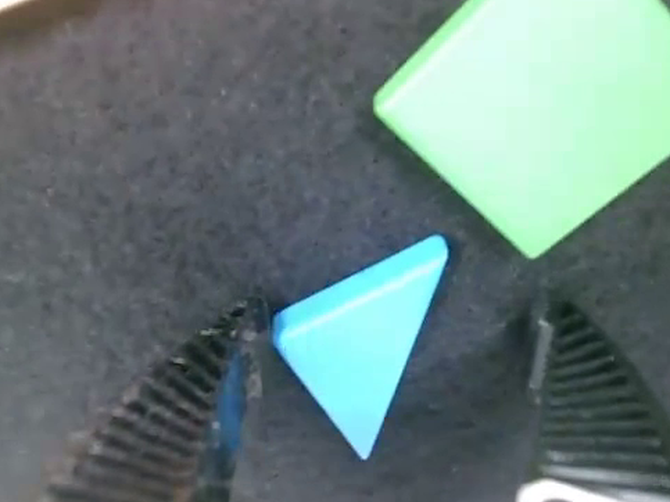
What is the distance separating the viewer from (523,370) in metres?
0.121

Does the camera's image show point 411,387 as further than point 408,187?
Yes

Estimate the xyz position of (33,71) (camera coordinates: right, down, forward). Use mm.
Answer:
(-46, -28, 95)

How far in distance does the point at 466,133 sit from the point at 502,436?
70 mm

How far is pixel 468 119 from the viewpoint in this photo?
0.090 metres

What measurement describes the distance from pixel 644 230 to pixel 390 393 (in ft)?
0.171

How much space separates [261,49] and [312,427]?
0.252 feet

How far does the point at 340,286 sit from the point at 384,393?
2.2cm

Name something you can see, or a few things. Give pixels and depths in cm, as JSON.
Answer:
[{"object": "small blue triangle", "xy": [357, 345], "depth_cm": 11.2}, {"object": "green square", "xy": [558, 156], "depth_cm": 9.3}]

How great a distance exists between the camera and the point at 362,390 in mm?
117

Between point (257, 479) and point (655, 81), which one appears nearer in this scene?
point (655, 81)

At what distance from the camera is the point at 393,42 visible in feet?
0.304

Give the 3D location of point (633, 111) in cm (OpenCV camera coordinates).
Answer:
(4.2, -2.0, 9.0)

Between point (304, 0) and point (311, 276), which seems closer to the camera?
point (304, 0)

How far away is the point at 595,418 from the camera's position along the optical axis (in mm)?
93

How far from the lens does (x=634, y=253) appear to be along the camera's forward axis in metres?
0.110

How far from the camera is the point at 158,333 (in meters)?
0.119

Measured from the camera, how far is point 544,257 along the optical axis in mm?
110
